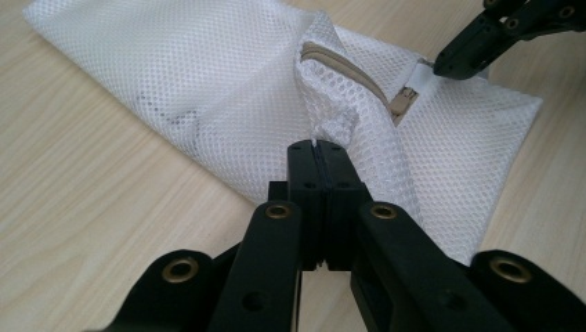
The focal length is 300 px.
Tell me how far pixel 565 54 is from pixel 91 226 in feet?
1.19

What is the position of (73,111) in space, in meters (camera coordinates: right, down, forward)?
(-0.165, -0.041, 0.223)

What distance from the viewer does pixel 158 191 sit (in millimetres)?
193

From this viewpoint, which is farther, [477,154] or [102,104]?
[102,104]

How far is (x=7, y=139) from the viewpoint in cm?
21.5

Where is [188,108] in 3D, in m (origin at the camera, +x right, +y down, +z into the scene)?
(-0.072, -0.040, 0.207)

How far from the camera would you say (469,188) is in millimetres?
184

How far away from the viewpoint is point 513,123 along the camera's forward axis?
7.92 inches

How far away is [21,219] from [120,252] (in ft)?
0.24

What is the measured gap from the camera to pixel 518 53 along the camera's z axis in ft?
0.77

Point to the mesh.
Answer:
[332, 121]

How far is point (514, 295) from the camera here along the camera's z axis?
0.174 ft

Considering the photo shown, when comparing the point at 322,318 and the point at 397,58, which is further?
the point at 397,58

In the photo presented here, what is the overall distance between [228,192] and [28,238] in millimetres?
124

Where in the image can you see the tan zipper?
(346, 68)

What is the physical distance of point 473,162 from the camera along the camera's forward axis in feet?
0.63

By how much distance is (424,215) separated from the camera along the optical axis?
0.18 m

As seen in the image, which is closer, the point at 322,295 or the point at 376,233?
the point at 376,233
